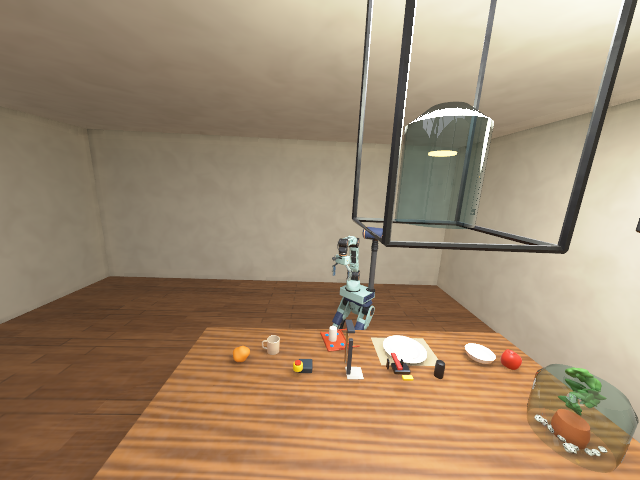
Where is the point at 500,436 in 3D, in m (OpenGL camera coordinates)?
(0.858, -0.935, -1.129)

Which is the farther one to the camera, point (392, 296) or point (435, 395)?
point (392, 296)

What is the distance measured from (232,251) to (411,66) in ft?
13.645

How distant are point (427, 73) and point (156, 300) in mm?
4623

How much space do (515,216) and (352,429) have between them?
3385mm

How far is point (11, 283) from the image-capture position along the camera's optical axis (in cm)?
319.6

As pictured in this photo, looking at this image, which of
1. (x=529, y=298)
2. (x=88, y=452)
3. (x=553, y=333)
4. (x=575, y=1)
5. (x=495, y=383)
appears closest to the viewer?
(x=575, y=1)

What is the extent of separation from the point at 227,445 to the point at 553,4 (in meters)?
2.420

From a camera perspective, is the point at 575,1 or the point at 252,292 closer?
the point at 575,1

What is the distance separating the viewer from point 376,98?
2.223 meters

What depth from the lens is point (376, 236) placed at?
1.593 ft

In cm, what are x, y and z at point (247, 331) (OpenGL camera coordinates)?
(-56.5, -71.3, -185.1)

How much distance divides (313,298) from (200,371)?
111.28 inches

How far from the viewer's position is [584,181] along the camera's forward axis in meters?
0.405

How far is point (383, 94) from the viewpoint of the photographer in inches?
83.60

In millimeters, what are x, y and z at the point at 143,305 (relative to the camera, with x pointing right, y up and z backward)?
(-2756, -1023, -3707)

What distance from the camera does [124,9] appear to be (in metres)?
1.201

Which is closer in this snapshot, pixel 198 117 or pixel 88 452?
pixel 88 452

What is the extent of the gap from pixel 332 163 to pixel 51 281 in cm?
492.7

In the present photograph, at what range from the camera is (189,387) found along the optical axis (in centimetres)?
132.4

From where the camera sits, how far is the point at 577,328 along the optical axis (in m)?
2.378

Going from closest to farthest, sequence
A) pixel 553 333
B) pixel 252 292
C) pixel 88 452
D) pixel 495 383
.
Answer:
pixel 495 383
pixel 88 452
pixel 553 333
pixel 252 292

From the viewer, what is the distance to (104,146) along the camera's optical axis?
424.6cm
